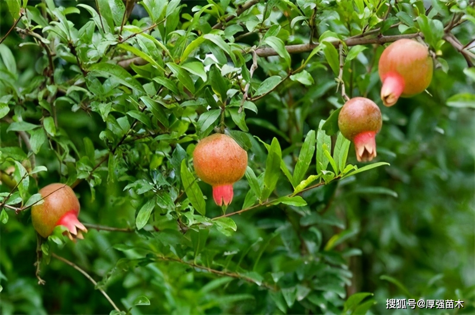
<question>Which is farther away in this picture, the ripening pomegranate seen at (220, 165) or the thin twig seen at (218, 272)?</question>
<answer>the thin twig</answer>
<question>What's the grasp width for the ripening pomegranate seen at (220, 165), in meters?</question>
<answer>0.050 m</answer>
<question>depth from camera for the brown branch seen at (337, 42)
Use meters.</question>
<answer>0.783 m</answer>
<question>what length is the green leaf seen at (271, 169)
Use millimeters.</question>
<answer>60 mm</answer>
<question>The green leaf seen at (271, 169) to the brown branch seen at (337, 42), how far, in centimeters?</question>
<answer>14.6 cm</answer>
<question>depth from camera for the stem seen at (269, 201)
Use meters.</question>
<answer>0.777 m</answer>
